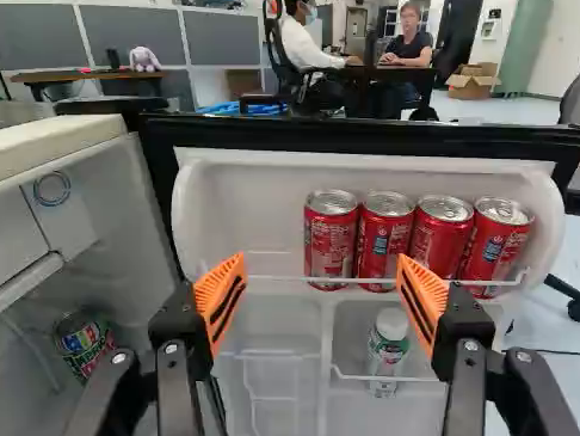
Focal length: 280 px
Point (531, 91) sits 19 ft from the camera.
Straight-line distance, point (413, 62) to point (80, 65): 10 ft.
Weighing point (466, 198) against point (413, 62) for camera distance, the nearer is point (466, 198).
